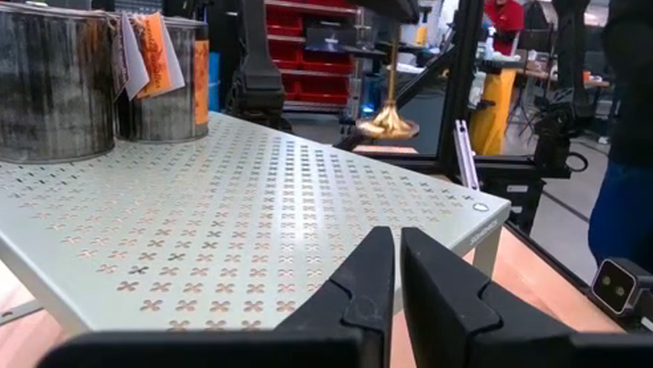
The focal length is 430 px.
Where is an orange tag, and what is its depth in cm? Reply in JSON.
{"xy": [153, 49], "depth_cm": 29.2}
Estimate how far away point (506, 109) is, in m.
3.353
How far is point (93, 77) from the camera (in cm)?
27.8
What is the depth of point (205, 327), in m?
0.138
